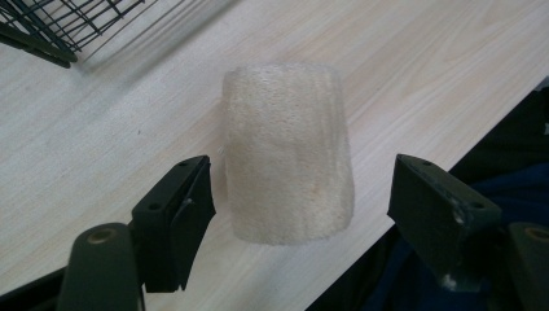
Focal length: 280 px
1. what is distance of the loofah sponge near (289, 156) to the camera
approximately 11.7 cm
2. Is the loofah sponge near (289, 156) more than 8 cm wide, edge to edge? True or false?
false
